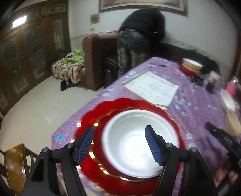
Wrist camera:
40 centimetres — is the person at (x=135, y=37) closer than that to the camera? No.
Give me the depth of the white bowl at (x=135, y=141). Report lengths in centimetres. 17.1 centimetres.
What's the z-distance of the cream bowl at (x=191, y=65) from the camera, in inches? 16.2 inches.
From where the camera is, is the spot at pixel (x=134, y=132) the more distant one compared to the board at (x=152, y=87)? No.
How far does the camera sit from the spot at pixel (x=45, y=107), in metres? 1.247 metres.
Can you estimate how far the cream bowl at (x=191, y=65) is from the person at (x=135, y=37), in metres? 0.544 metres.
